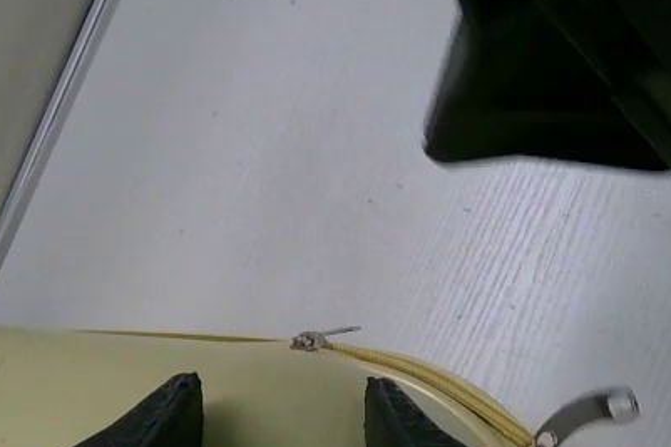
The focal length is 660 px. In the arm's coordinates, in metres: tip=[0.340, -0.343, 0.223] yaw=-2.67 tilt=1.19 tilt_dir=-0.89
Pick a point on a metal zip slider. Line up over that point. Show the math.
Metal zip slider: pixel (616, 405)
Going straight down, the gripper lands at: (287, 391)
Gap right in the picture ≈ 0.060 m
Gap up in the picture ≈ 0.014 m (measured parallel to the ground, though from here the point appears below the landing spot)
Picture right, in the arm's axes = (cos(yaw), sin(yaw)) = (cos(-2.67), sin(-2.67)) = (-0.891, -0.454)
Picture up, in the arm's axes = (-sin(yaw), cos(yaw)) = (0.454, -0.891)
Move = gap right × picture right + gap up × picture up = 0.060 × (-0.891, -0.454) + 0.014 × (0.454, -0.891) = (-0.047, -0.040) m
Target = tip + move = (0.340, -0.343) + (-0.047, -0.040) = (0.293, -0.383) m
Length of the move = √((-0.047)² + (-0.040)²) = 0.062 m
Already lined up (within 0.02 m)? 0.062 ≥ 0.02, so no
